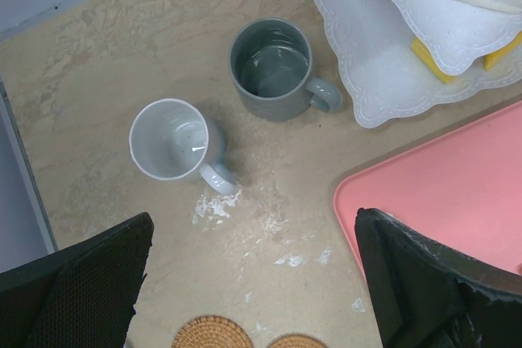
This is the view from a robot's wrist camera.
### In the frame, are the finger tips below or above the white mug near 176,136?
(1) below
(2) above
(1)

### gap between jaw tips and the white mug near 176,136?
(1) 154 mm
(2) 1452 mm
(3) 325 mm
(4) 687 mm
(3)

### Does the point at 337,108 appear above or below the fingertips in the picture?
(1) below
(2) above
(2)

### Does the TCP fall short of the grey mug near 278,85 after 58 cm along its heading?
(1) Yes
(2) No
(2)

